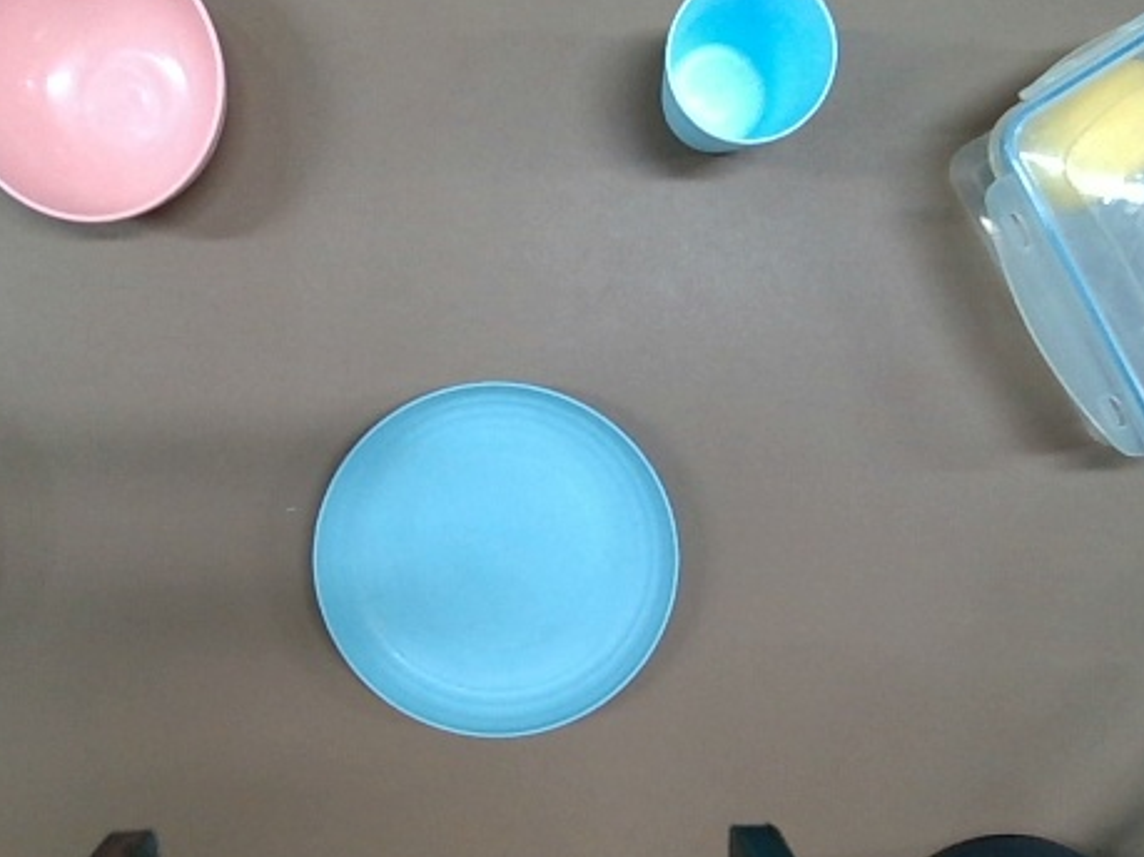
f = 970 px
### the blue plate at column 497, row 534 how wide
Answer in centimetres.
approx. 20.2 centimetres

